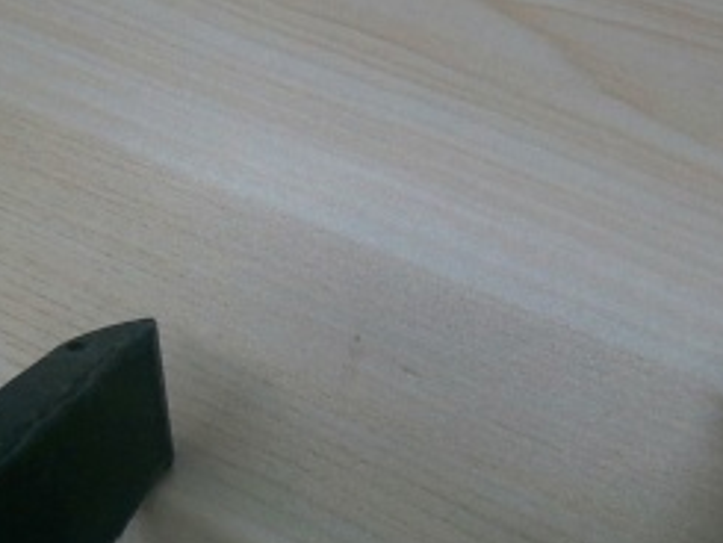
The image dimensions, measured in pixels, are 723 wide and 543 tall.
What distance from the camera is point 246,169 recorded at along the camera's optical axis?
0.13 meters

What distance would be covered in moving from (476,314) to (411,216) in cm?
2.3

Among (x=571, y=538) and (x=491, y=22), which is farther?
(x=491, y=22)

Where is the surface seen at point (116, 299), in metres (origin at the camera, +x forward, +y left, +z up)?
(0.115, 0.042, -0.005)

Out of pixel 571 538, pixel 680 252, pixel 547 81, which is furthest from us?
pixel 547 81

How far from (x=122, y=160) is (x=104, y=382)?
0.07m

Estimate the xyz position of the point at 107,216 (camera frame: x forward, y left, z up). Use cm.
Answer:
(12.4, 4.7, 1.0)

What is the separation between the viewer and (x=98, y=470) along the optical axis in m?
0.07

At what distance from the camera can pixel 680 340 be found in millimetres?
103

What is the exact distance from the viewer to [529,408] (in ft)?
0.33

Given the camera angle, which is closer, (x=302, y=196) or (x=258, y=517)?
(x=258, y=517)

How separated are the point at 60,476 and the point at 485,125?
9.8 centimetres

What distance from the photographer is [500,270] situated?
0.368ft

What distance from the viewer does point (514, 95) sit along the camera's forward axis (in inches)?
5.19

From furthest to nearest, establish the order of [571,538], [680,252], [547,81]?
[547,81], [680,252], [571,538]

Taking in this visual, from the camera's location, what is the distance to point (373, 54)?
0.14 m

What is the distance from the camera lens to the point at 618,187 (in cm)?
11.9

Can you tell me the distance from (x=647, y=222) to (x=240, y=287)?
7.5 centimetres

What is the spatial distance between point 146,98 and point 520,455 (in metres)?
0.10

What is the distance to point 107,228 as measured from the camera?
0.12 m

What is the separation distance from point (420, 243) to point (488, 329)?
0.067ft

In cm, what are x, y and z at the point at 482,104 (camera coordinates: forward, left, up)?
(13.1, -2.5, 3.4)

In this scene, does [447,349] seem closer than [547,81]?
Yes
